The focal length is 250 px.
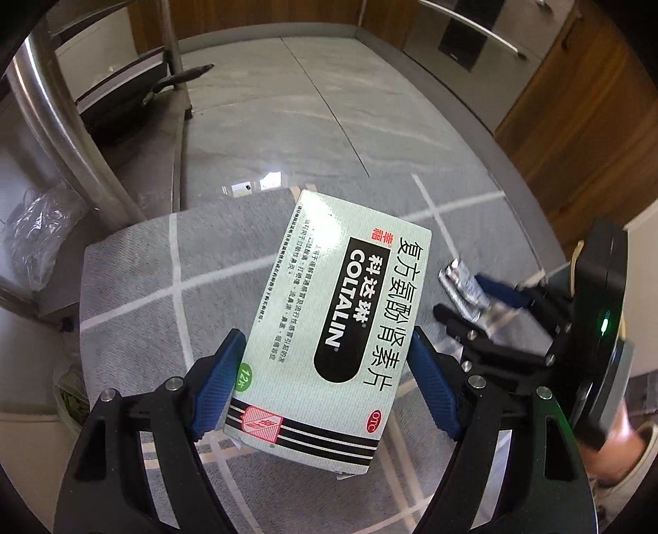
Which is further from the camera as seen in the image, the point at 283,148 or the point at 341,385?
the point at 283,148

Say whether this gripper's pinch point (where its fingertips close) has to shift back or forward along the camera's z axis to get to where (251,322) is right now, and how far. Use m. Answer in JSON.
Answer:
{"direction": "forward", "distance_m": 0.046}

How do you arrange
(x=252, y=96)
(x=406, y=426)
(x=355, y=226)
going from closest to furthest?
(x=355, y=226), (x=406, y=426), (x=252, y=96)

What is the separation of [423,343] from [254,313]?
0.123 metres

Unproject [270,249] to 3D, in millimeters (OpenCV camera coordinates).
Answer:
(-44, -16, 200)

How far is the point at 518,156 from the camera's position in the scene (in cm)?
50.7

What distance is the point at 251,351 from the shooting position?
0.104 m

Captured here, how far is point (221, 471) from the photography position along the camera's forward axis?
0.423ft

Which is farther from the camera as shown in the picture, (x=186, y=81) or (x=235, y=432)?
(x=186, y=81)

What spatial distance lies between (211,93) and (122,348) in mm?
841

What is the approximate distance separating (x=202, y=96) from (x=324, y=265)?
34.16 inches

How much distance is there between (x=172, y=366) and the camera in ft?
0.504

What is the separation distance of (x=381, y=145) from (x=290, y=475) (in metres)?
0.693

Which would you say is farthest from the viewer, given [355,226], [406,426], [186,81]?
[186,81]

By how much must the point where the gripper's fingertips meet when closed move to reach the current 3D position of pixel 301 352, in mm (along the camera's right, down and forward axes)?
(-10, 1, -26)

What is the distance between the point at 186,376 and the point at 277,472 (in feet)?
0.410

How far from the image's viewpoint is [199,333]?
167 millimetres

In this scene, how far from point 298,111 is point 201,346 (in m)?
0.685

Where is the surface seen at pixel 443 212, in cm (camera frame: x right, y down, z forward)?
(12.3, -6.0, 24.1)

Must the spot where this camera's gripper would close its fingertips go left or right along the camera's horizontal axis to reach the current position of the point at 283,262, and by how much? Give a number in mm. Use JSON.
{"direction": "left", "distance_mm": 19}

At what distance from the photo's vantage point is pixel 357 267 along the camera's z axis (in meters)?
0.115

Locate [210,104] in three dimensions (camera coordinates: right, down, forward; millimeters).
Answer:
(-360, -518, 604)

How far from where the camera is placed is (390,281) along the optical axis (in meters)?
0.114

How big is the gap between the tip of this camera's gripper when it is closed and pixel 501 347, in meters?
0.118

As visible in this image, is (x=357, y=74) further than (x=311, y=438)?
Yes

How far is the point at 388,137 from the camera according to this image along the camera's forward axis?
625 millimetres

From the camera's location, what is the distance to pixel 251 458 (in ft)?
0.453
